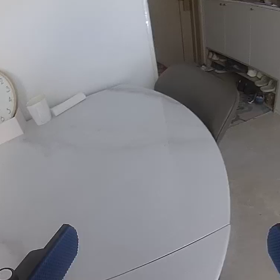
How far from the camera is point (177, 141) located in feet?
2.094

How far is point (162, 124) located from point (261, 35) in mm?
1641

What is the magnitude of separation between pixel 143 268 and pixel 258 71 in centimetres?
215.5

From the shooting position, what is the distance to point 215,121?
0.656 meters

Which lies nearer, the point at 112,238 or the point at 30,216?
the point at 112,238

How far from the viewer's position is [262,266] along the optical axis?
914mm

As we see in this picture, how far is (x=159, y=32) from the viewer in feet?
8.781

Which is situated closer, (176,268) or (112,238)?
(176,268)

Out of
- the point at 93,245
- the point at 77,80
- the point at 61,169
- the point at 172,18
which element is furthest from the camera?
the point at 172,18

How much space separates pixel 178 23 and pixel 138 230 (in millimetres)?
2786

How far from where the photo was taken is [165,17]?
255.7 centimetres

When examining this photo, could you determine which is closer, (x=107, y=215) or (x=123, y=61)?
(x=107, y=215)

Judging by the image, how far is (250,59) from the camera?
1973mm

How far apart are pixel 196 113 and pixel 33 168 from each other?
21.89 inches

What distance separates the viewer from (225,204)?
44.9cm

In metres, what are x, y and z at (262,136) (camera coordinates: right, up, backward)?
(0.970, 0.044, -1.667)

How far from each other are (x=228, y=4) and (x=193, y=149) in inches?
80.73

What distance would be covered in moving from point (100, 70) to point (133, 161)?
0.539 m

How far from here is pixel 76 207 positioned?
52.4 centimetres

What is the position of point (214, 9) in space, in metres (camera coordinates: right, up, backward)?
(0.761, 1.456, -2.170)

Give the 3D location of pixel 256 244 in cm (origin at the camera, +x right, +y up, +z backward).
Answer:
(60.1, -54.7, -101.9)

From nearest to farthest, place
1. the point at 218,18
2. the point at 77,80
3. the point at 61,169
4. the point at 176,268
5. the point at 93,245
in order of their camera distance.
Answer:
the point at 176,268 < the point at 93,245 < the point at 61,169 < the point at 77,80 < the point at 218,18

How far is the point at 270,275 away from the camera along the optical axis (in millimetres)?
861
